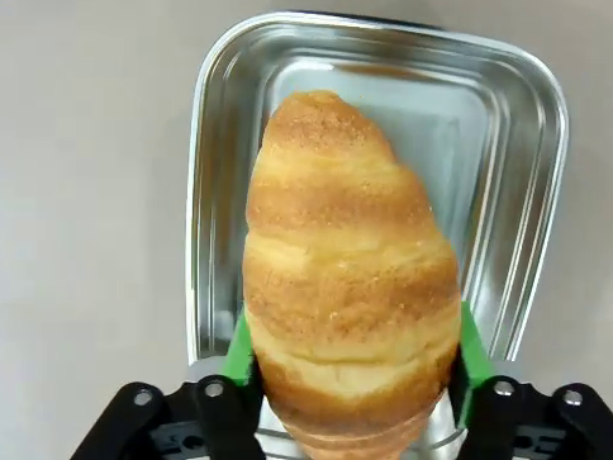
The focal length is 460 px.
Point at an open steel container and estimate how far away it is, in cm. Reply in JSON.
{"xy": [512, 153], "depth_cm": 18.6}
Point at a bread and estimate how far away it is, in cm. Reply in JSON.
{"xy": [350, 280], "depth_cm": 9.9}
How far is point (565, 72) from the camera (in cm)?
19.1
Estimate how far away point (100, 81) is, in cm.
19.9
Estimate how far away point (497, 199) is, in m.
0.200
